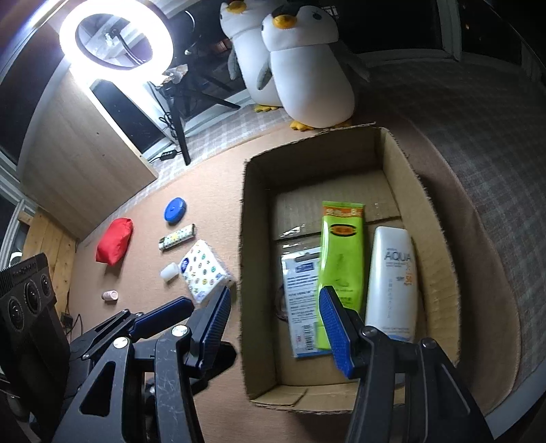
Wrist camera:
Depth of the flat blue-and-white packet at (300,300) minus depth of the white AQUA sunscreen bottle at (392,279)?

1.7 inches farther.

How long would a straight line from the open cardboard box at (423,218) to the red pouch at (114,245) be?

I'd say 20.8 inches.

Which object has the greater depth, the red pouch at (114,245) or the open cardboard box at (423,218)?

The red pouch, by depth.

What distance is the spot at pixel (236,123) from the camera at?

About 16.6 inches.

what depth is the green tube at (341,245) at

It's roughly 7.9 inches from the lens.

